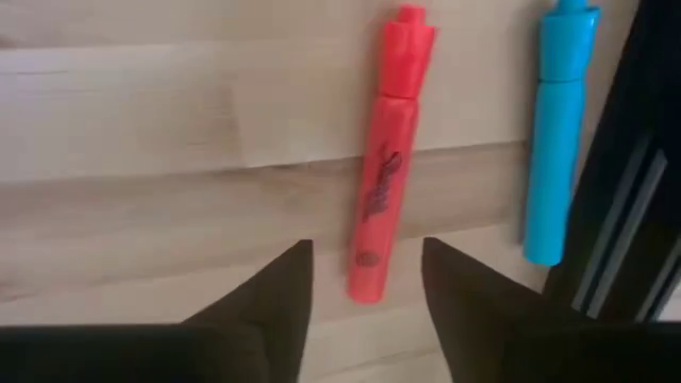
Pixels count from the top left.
Query: Scanning the photo from the right edge inward, does the red marker seen at <408, 33> show up later than the blue marker seen at <570, 21>?
[a] yes
[b] no
Result: [a] yes
Query: In image pixels, stepping by dx = x of the blue marker seen at <570, 21> minus x of the red marker seen at <408, 33> moves you which way, right or left?
[a] right
[b] left
Result: [a] right
